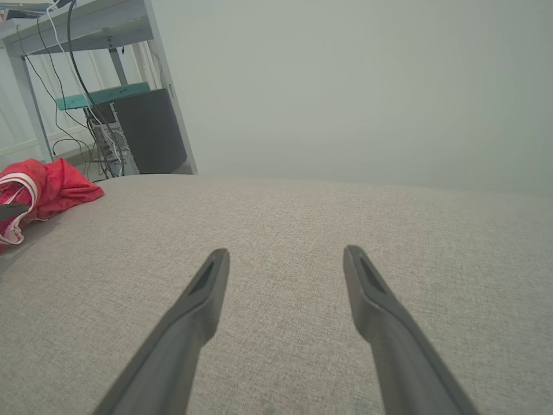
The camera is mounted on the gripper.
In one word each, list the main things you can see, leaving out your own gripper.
cloth, desk, cables, wall
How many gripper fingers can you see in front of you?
Two gripper fingers
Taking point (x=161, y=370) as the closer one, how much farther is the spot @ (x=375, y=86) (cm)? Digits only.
54.4
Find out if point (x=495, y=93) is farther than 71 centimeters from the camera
no
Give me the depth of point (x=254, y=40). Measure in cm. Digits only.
66.9
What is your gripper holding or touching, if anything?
Nothing, it's open and empty
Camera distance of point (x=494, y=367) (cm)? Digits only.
13.7
